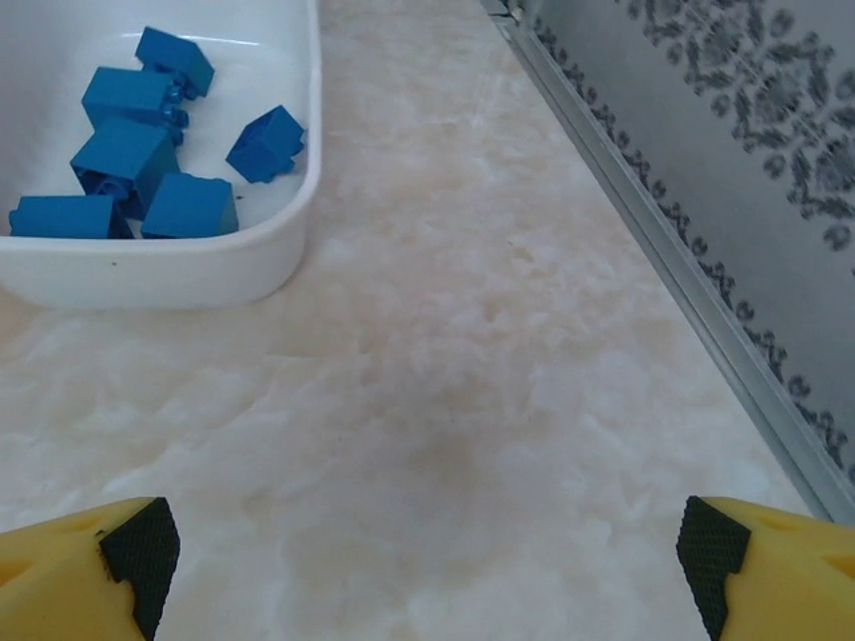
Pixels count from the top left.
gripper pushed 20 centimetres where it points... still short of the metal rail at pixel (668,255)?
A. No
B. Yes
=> B
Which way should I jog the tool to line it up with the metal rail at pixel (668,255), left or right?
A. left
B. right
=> B
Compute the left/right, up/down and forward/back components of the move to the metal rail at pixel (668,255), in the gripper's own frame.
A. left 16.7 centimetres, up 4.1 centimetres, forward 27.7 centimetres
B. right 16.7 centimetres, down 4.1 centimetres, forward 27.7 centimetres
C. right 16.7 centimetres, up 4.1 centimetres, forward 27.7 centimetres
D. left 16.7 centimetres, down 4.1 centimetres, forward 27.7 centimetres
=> B
